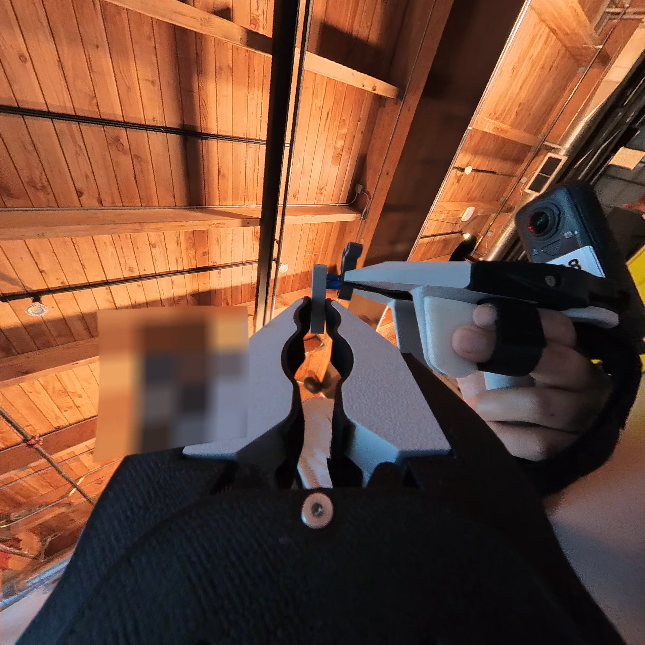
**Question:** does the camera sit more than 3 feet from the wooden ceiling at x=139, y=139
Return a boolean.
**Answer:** true

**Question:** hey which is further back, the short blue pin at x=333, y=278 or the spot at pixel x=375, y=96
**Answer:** the spot at pixel x=375, y=96

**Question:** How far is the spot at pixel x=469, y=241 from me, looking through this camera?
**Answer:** about 9.3 feet

